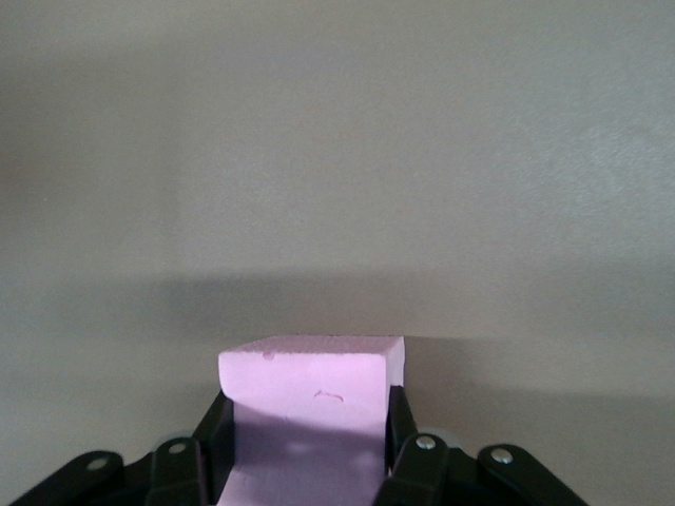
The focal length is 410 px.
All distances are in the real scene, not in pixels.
- spatial distance the spot at [398, 173] to the spot at [374, 175]: 0.01 m.
- depth of the spot at [374, 175]: 0.18 m.
- distance from camera to the spot at [659, 257]: 0.16 m.
